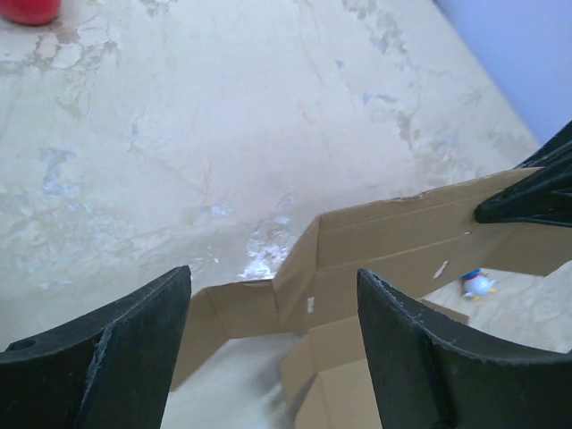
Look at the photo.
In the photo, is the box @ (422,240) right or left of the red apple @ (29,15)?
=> Right
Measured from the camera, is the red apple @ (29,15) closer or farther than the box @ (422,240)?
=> Farther
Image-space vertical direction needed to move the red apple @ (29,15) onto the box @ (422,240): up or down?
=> Down
